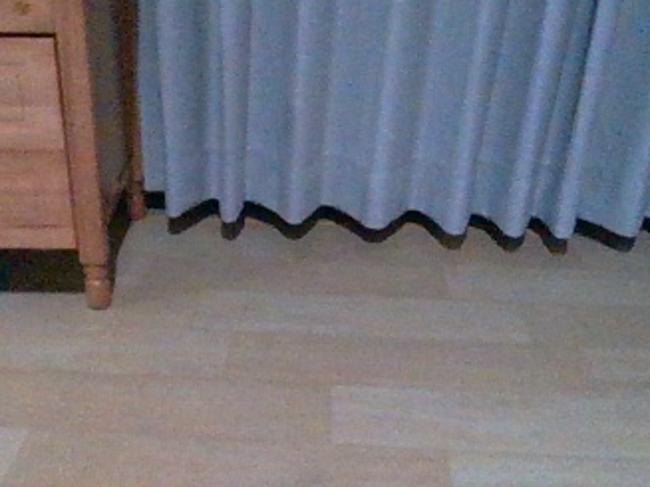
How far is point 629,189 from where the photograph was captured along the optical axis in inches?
55.24

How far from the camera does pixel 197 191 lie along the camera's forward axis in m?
1.44

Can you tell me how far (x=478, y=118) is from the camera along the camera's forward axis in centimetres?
137.7

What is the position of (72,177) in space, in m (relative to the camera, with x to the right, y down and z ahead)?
(-0.344, -0.089, 1.071)

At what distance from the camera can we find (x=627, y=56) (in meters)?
1.32

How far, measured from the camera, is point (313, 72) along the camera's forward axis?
1342mm

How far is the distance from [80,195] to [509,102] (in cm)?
72.2

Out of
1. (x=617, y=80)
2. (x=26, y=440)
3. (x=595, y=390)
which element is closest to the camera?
(x=26, y=440)

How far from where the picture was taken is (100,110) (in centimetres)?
110.4

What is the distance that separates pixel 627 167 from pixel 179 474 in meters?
0.92

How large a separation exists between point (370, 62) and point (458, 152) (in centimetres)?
21.5

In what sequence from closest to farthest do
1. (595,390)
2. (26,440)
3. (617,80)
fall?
(26,440)
(595,390)
(617,80)

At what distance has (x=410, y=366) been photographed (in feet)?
3.74

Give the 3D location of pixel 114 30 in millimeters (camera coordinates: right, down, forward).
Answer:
(-312, -312, 1186)

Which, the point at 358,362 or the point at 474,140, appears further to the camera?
the point at 474,140

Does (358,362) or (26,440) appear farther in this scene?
(358,362)

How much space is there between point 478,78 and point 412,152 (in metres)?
0.16

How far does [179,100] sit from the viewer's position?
53.00 inches

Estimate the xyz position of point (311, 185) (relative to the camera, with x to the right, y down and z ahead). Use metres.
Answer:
(-0.027, -0.100, 1.434)

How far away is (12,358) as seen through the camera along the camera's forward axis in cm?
109.9

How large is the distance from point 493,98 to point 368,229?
35.0 centimetres

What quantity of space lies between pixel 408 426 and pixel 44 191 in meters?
0.59
